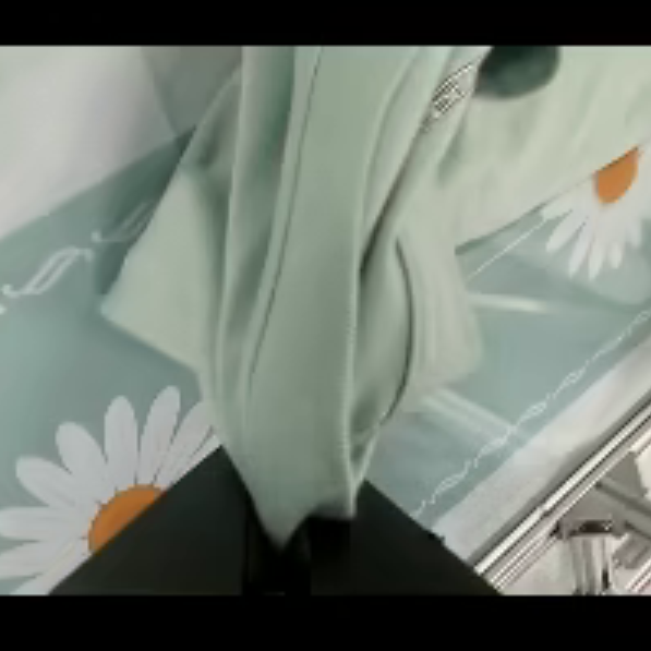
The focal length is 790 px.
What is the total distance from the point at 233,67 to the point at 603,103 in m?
0.209

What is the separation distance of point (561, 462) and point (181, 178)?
0.332 metres

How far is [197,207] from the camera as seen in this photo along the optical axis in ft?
0.895

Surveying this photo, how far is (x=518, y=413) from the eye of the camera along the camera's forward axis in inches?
17.89

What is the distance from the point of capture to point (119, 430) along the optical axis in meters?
0.298

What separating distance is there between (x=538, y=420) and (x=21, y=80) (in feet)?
1.134

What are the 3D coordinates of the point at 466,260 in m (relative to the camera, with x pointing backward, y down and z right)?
(-0.384, -0.032, 0.068)

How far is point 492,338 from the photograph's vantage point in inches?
16.42

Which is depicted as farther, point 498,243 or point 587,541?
point 587,541

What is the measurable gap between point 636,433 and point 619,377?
48 millimetres

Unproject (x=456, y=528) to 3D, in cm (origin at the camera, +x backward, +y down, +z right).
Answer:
(-45.4, 11.7, 7.5)

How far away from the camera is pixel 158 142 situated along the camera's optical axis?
267mm

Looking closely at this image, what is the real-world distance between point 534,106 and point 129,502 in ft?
0.814

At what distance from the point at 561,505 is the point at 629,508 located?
41mm

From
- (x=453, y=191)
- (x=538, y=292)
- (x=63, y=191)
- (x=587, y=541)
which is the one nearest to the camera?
(x=63, y=191)

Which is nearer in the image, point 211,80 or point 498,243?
point 211,80

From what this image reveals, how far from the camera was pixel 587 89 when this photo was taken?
1.253 feet

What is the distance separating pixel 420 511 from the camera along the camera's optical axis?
43.1 centimetres

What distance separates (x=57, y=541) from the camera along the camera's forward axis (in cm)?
29.7

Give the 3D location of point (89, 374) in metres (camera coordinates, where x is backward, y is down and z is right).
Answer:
(-0.283, 0.018, -0.086)

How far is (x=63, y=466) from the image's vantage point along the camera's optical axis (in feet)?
0.946

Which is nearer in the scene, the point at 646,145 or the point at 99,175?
the point at 99,175

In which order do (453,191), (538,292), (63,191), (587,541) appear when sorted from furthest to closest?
(587,541)
(538,292)
(453,191)
(63,191)
